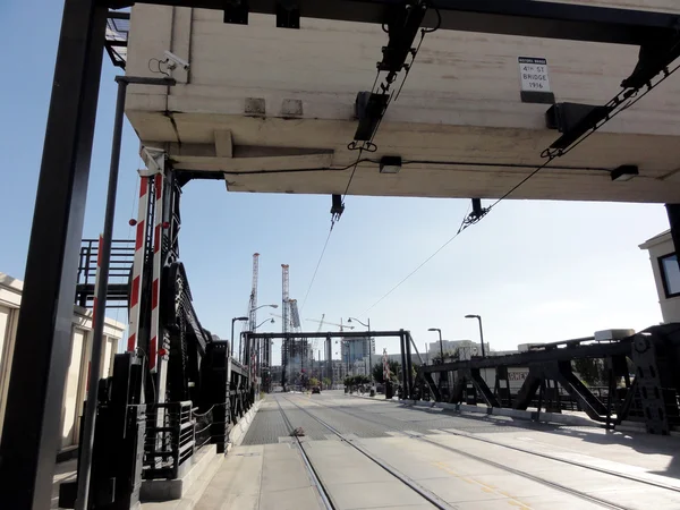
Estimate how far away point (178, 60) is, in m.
5.535
